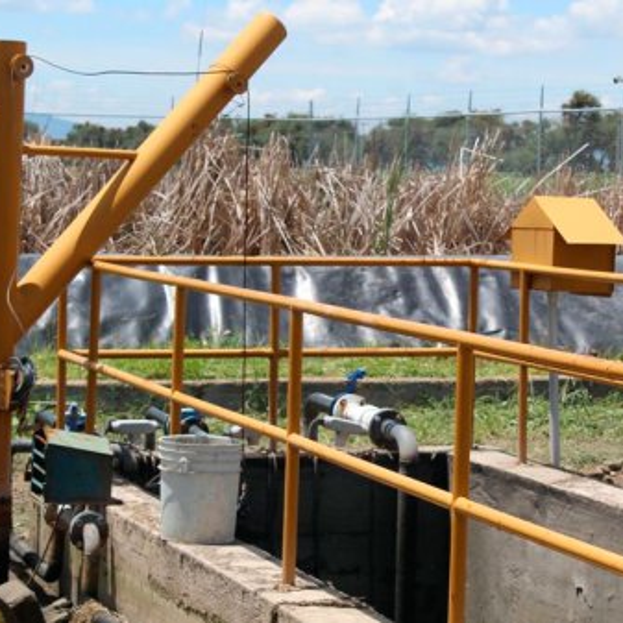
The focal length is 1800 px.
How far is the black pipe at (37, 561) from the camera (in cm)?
853.9
